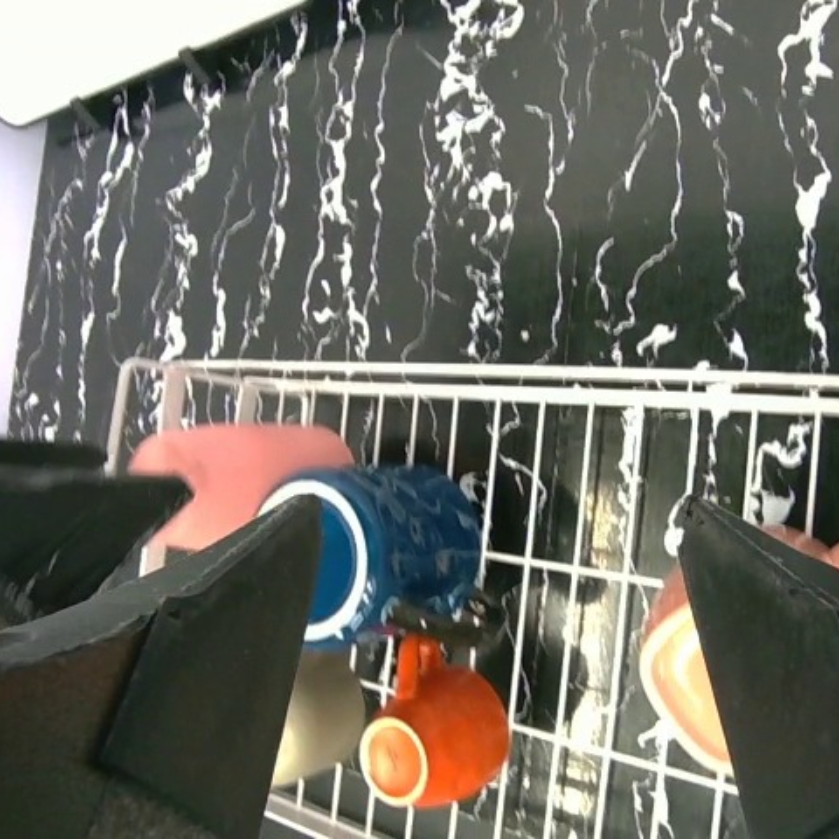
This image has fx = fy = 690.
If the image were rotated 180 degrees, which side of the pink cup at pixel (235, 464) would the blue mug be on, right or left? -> Left.
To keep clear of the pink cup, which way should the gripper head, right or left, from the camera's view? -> Right.
